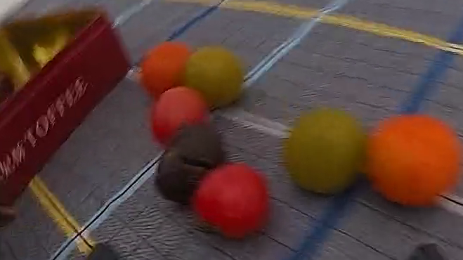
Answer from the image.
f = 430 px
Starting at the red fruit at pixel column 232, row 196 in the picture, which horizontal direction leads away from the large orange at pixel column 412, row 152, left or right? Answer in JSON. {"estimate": "left"}
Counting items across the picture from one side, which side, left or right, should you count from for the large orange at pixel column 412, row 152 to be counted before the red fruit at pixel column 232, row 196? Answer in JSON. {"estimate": "right"}
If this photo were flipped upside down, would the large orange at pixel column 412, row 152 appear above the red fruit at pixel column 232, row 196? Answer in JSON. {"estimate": "no"}
